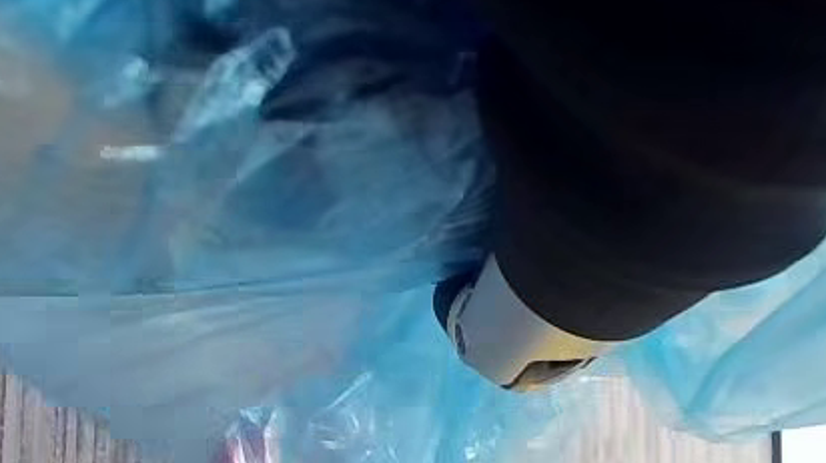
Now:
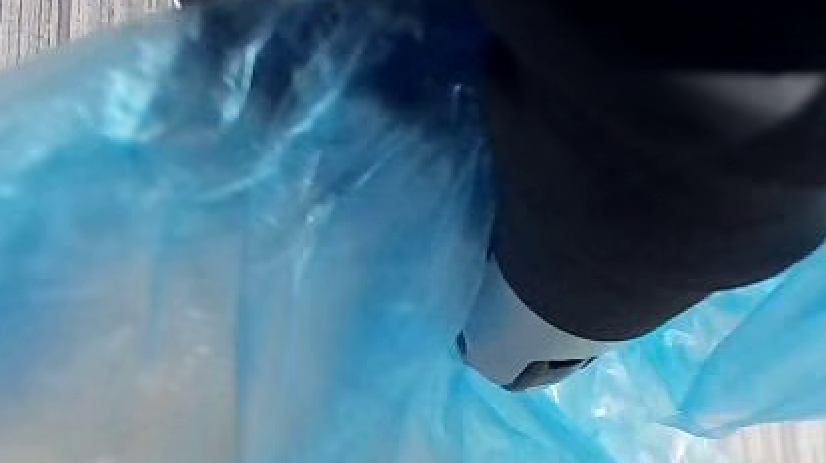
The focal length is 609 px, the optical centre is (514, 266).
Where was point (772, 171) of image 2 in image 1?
on the gripper
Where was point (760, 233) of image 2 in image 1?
on the gripper
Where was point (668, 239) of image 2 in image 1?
on the gripper
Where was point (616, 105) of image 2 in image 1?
on the gripper
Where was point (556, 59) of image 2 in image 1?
on the gripper
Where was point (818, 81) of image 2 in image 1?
on the gripper
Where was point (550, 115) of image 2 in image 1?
on the gripper
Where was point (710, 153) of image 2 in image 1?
on the gripper
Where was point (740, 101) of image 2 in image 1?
on the gripper
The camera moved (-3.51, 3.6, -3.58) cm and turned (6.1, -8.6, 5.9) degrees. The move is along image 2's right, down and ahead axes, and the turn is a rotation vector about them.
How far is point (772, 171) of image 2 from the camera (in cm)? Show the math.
In image 1: it moves with the camera, so can't triangulate
Depth by eye ≈ 5.8 cm
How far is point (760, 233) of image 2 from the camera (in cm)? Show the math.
In image 1: it moves with the camera, so can't triangulate
Depth by eye ≈ 6.8 cm
